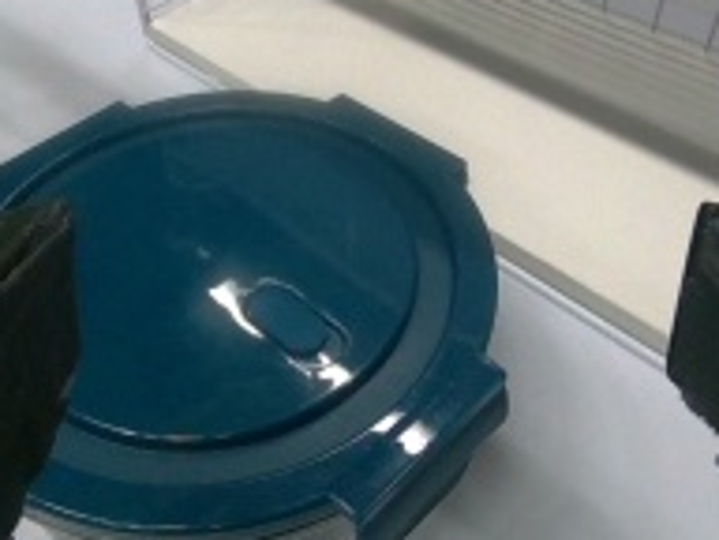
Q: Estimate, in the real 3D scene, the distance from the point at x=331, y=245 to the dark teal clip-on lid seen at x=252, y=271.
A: Roughly 0.9 in
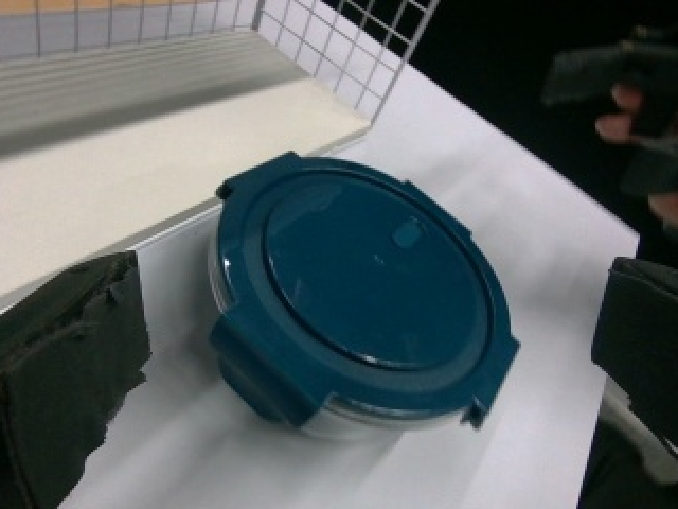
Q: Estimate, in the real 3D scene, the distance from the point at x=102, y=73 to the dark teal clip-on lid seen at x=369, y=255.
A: Roughly 9.4 in
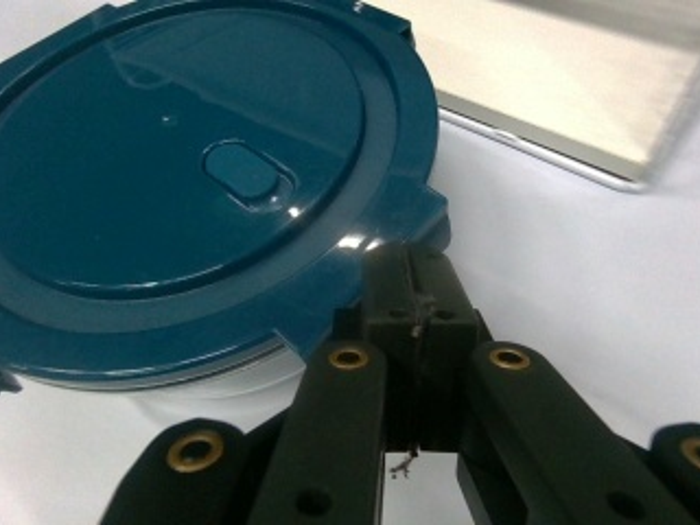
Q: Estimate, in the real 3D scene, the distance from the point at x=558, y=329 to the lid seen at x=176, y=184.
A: Roughly 5.1 in
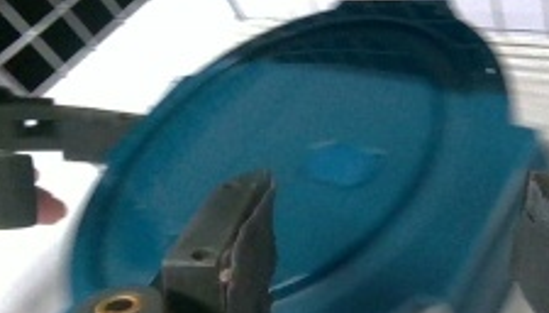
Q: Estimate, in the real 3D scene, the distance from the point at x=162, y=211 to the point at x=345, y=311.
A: Roughly 3.8 in
